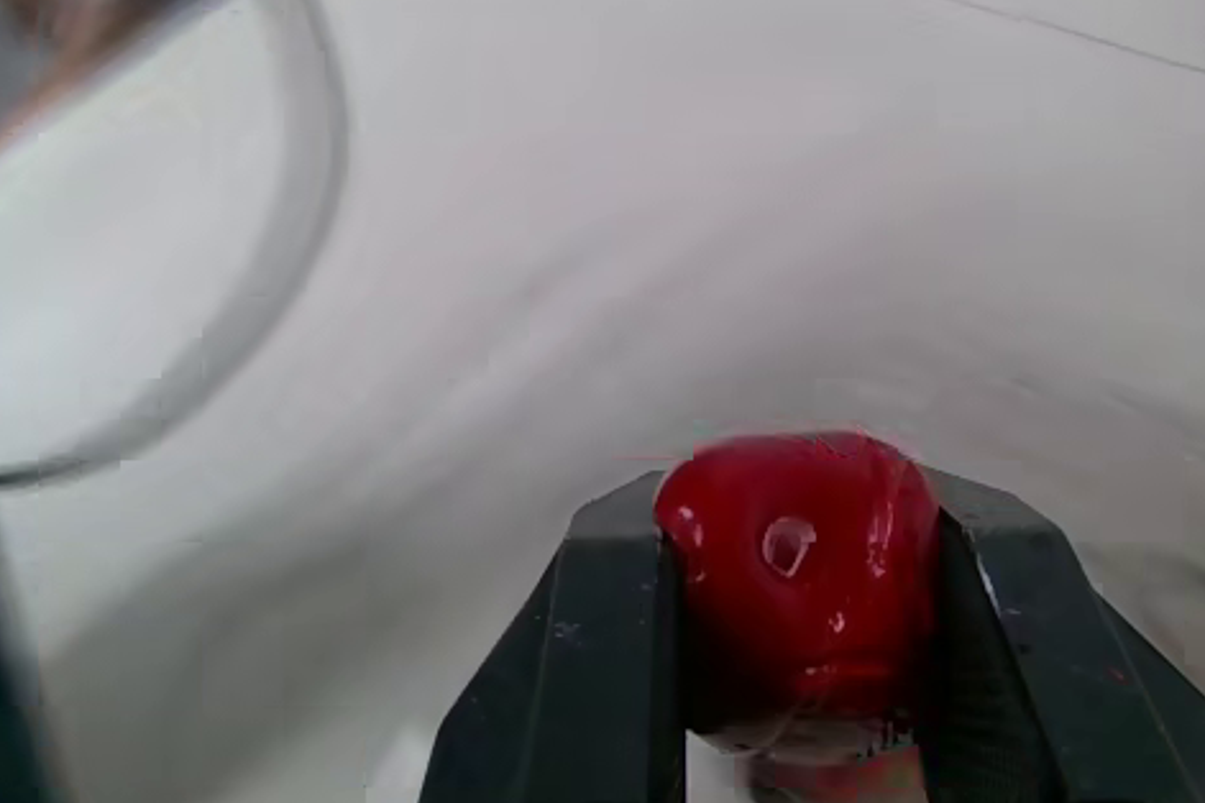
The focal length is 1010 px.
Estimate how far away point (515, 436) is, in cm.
30.3
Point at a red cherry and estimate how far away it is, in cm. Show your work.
Pixel: (804, 535)
Opposite edges: (796, 436), (796, 758)
Size in the image = 758 − 436 = 322 px
True size ≈ 2.6 cm
Distance from the camera = focal length × true size ÷ size in the image = 1010 × 2.6 ÷ 322 = 8.2 cm
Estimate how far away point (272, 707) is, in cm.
27.4
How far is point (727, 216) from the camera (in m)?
0.33
